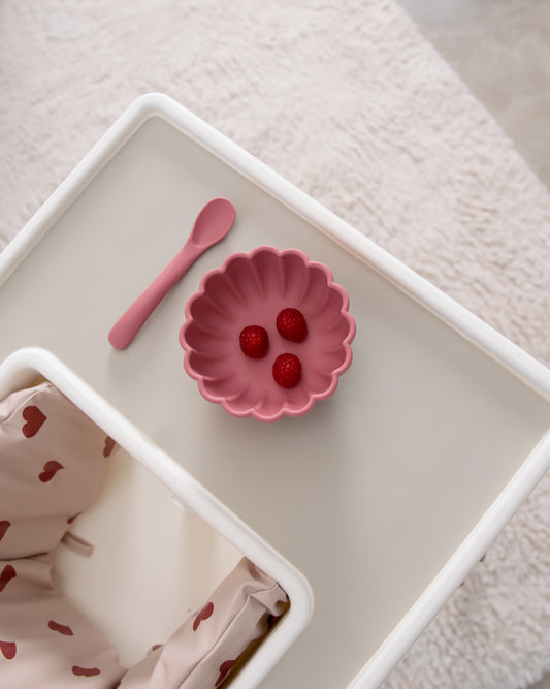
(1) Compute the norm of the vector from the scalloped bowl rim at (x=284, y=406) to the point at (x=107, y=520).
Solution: approximately 243 mm
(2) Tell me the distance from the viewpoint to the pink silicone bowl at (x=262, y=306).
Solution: approximately 722 mm
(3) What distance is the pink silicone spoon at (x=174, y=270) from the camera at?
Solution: approximately 731 mm
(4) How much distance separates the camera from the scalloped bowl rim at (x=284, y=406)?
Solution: approximately 681 mm
